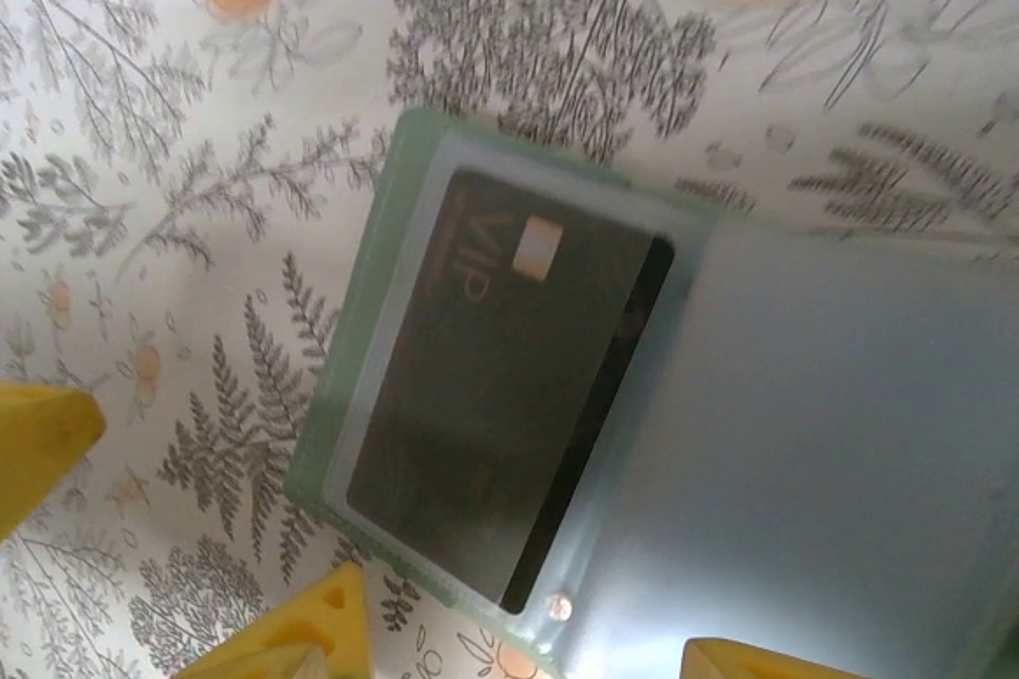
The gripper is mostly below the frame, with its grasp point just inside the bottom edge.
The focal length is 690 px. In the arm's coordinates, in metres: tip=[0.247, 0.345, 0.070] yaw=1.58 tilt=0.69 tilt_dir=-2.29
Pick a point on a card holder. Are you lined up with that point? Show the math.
Card holder: at (358, 387)
Spot straight below the gripper: (643, 584)
Gap right in the image ≈ -0.071 m
Gap up in the image ≈ 0.043 m
Image right, in the arm's axes = (cos(yaw), sin(yaw)) = (cos(1.58), sin(1.58)) = (-0.009, 1.000)
Image up, in the arm's axes = (-sin(yaw), cos(yaw)) = (-1.000, -0.009)
Move = gap right × image right + gap up × image up = -0.071 × (-0.009, 1.000) + 0.043 × (-1.000, -0.009) = (-0.042, -0.071) m
New position = tip + move = (0.247, 0.345) + (-0.042, -0.071) = (0.205, 0.274) m
Distance to move = √((-0.042)² + (-0.071)²) = 0.082 m
Lined up (within 0.02 m)? 0.082 ≥ 0.02, so no
